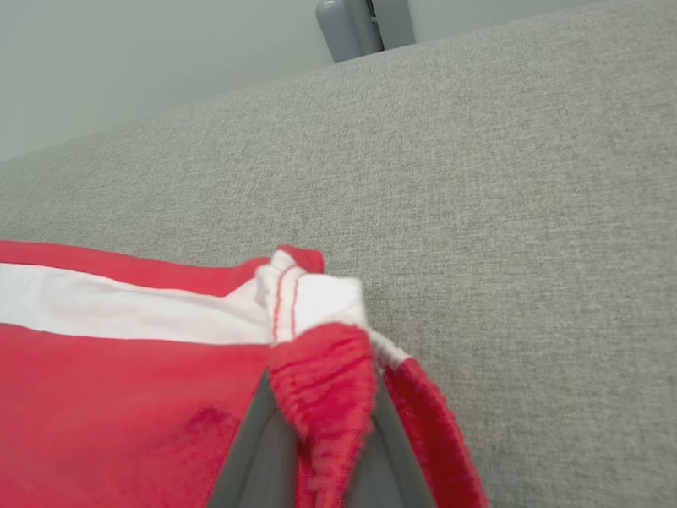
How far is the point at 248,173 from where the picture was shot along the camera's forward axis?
0.707ft

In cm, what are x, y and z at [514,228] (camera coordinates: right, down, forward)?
(6.2, -0.9, 15.2)

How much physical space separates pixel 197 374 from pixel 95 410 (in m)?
0.043

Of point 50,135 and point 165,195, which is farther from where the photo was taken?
point 50,135

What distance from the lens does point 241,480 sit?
2.23 inches

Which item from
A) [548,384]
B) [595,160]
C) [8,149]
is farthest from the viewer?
[8,149]

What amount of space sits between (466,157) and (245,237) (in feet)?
0.332

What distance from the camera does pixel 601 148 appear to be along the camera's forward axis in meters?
0.160

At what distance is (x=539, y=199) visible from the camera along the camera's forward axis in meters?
0.155

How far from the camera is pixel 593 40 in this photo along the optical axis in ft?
0.637

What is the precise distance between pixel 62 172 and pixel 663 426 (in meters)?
0.364

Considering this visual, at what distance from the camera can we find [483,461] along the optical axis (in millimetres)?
116

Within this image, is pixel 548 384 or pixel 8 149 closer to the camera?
pixel 548 384

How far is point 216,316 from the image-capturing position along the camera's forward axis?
0.151 meters

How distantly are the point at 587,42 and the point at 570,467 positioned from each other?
180mm

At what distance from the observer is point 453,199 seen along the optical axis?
167 mm

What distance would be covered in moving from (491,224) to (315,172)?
8.4 cm

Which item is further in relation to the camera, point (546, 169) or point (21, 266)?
point (21, 266)

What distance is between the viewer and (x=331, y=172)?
19.6cm

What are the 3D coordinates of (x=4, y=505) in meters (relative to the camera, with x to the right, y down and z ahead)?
(-0.120, 0.090, 0.133)

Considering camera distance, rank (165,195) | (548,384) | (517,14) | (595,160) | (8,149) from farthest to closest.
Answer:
(8,149), (517,14), (165,195), (595,160), (548,384)

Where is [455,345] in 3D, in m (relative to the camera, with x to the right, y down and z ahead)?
(0.038, 0.030, 0.136)

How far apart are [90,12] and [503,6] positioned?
0.521 metres
